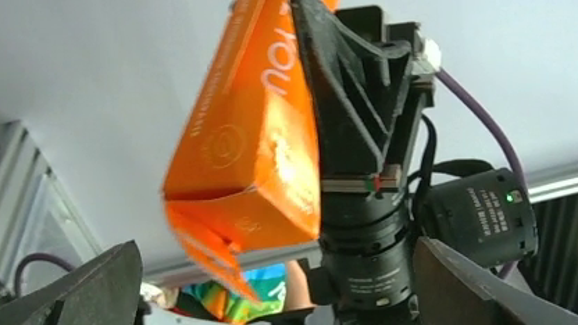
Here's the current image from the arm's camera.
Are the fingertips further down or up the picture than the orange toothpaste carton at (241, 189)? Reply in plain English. In the picture, the fingertips appear further down.
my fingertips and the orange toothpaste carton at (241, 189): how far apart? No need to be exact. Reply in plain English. The gap between the jaw tips and the orange toothpaste carton at (241, 189) is about 2 cm.
